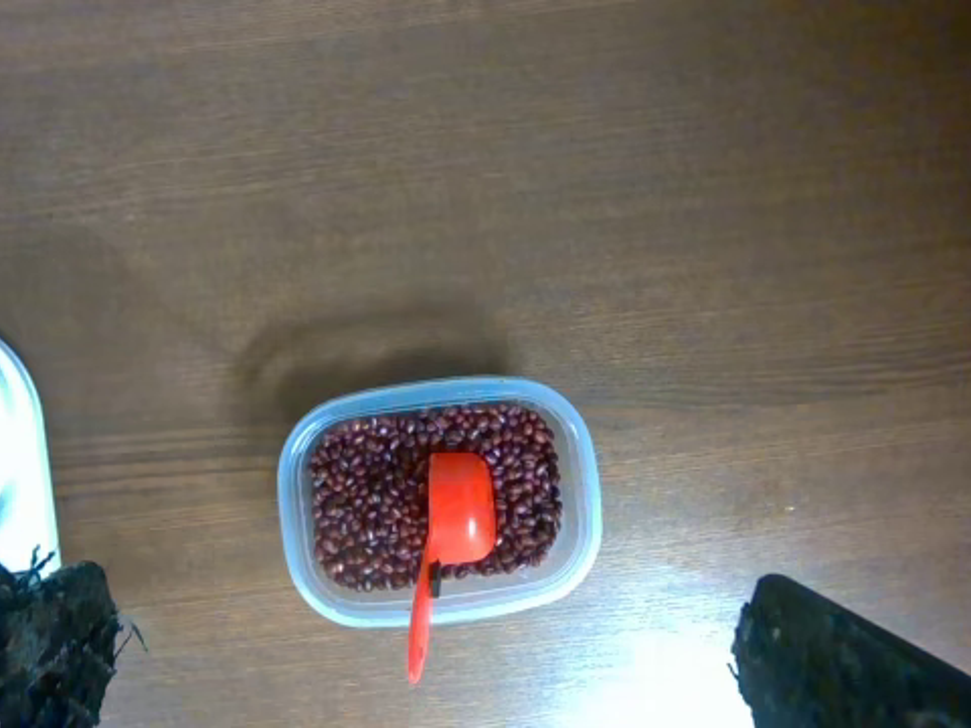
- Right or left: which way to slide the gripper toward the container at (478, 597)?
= right
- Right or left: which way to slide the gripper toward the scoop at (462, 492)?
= right
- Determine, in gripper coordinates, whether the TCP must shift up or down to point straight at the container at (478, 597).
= down
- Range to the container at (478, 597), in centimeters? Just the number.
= 33.3
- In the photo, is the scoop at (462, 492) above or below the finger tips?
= above
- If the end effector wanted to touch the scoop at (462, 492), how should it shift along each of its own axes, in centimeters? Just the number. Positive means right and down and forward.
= [1.2, 12.6, 20.3]
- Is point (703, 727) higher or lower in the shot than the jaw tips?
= lower
